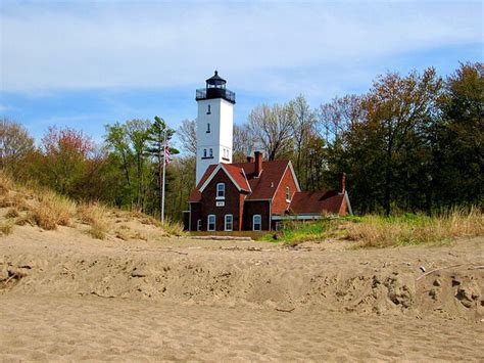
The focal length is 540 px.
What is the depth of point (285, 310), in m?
9.23
